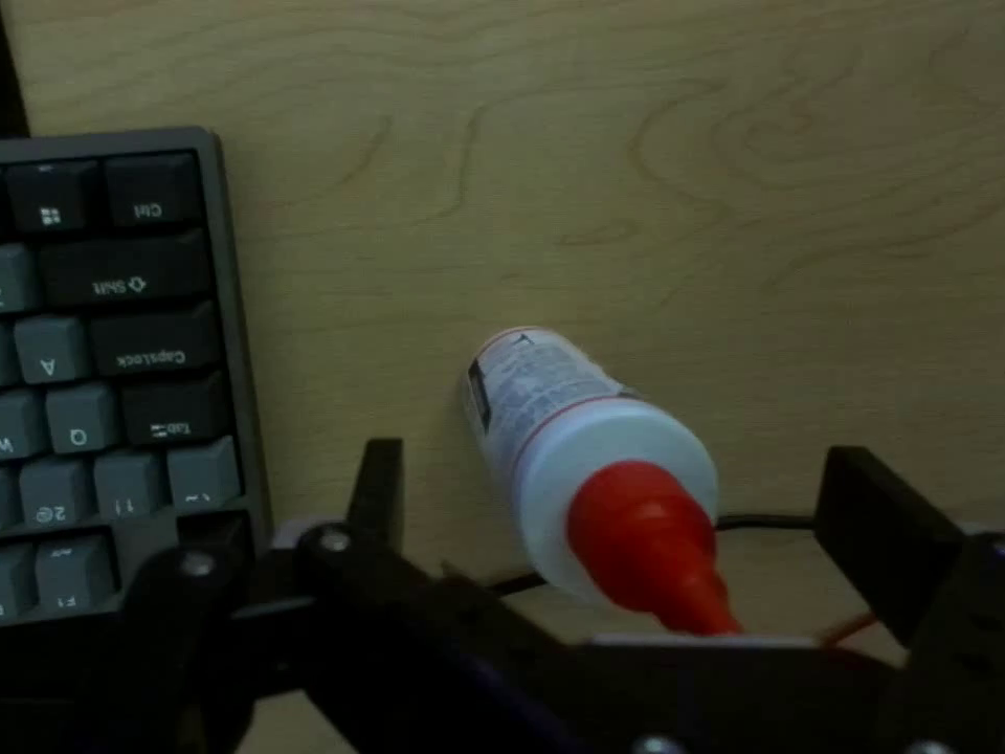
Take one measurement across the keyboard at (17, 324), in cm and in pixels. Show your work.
Actual span: about 13.3 cm
Endpoints: (4, 141), (40, 621)
Apparent span = sqrt((40 - 4)^2 + (621 - 141)^2) = 481 px
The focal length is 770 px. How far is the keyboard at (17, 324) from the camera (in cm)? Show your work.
Depth = focal length * actual span / apparent span = 770 * 13.3 / 481 = 21.3 cm
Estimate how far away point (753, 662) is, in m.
0.093
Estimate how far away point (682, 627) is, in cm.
12.6
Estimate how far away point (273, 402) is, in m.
0.247
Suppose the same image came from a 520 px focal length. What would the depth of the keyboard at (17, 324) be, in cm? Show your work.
Depth = focal length * actual span / apparent span = 520 * 13.3 / 481 = 14.4 cm
